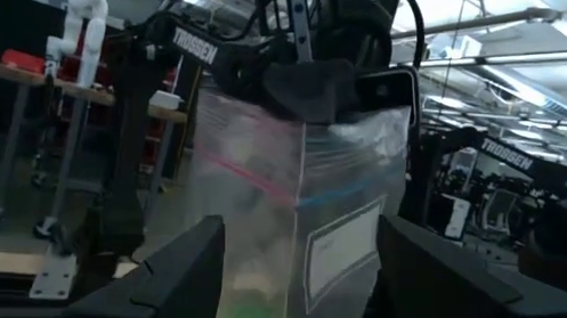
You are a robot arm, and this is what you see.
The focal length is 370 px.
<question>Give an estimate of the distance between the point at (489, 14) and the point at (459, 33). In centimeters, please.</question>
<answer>It comes to 42.4 cm.</answer>
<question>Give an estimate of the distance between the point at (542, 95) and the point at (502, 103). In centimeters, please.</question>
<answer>It comes to 46.2 cm.</answer>
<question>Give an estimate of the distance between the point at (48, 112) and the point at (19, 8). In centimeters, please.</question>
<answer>It comes to 156.9 cm.</answer>
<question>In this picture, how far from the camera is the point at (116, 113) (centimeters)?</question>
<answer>I'd estimate 51.9 cm.</answer>
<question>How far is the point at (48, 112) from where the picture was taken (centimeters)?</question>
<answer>Maybe 280.7 cm.</answer>
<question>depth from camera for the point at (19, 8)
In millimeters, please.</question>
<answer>About 3571 mm from the camera.</answer>
